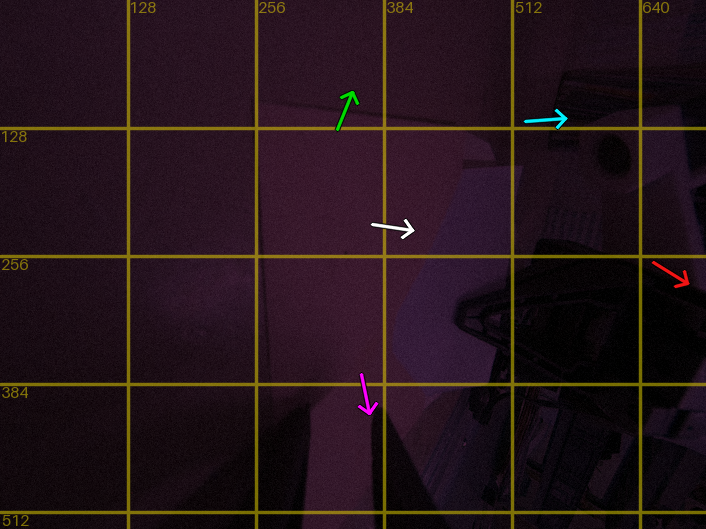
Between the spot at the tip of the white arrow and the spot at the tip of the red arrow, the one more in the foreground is the spot at the tip of the white arrow.
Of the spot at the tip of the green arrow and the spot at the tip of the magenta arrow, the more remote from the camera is the spot at the tip of the magenta arrow.
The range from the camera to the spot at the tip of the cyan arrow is 341 mm.
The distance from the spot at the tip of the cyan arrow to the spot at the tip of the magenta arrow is 378 mm.
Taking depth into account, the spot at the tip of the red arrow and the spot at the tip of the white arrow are 144 mm apart.
